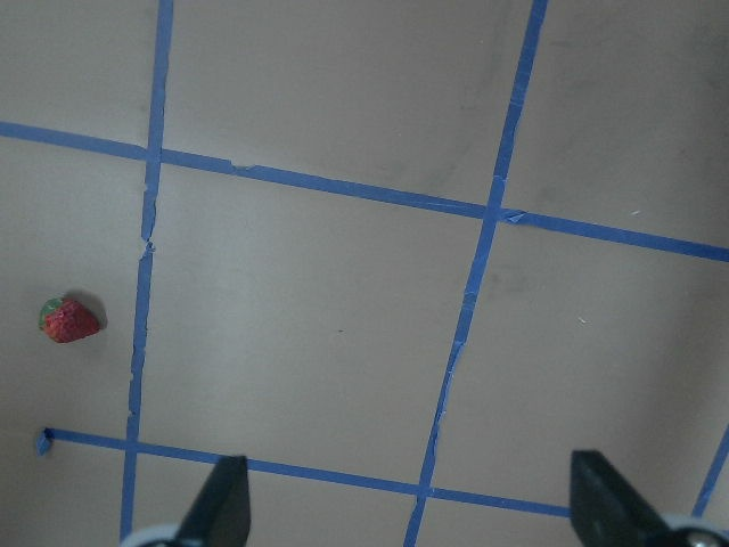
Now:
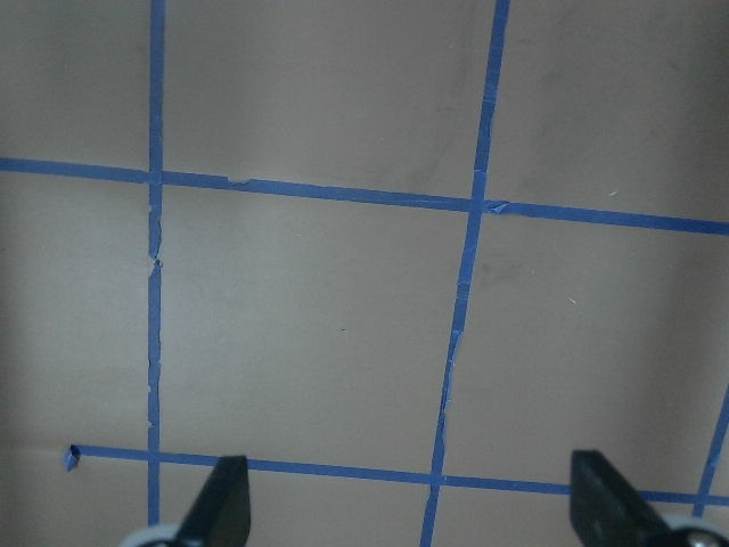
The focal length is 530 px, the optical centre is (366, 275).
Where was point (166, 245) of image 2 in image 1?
[160, 228]
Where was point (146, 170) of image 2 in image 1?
[144, 146]
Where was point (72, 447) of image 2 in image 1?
[46, 430]
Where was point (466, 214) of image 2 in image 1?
[480, 221]
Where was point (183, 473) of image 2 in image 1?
[162, 466]
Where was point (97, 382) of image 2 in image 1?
[77, 365]
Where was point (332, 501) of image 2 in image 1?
[314, 505]
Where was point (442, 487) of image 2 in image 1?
[429, 499]
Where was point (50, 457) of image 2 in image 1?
[23, 439]
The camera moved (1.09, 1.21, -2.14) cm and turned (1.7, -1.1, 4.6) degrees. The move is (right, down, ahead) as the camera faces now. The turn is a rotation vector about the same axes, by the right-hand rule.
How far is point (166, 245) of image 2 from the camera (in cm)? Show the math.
Same point in image 1: (160, 228)
Lens distortion: small
Corrected for the turn = (160, 228) rotated by (-1.7, 1.1, -4.6) degrees = (170, 260)
Disparity in y = 260 − 245 = 15 px
Pixels from centre = 260 − 275 = -15 px
Depth = (focal length × move down − pixels from centre × move ahead) ÷ disparity = (530 × 1.21 − (-15) × (-2.14)) ÷ 15 = (641.3 − 32.1) ÷ 15 = 609.2 ÷ 15 = 40.6 cm
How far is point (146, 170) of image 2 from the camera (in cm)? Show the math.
Same point in image 1: (144, 146)
Lens distortion: small
Corrected for the turn = (144, 146) rotated by (-1.7, 1.1, -4.6) degrees = (148, 181)
Disparity in y = 181 − 170 = 11 px
Pixels from centre = 181 − 275 = -94 px
Depth = (focal length × move down − pixels from centre × move ahead) ÷ disparity = (530 × 1.21 − (-94) × (-2.14)) ÷ 11 = (641.3 − 201.16) ÷ 11 = 440.14 ÷ 11 = 40.0 cm
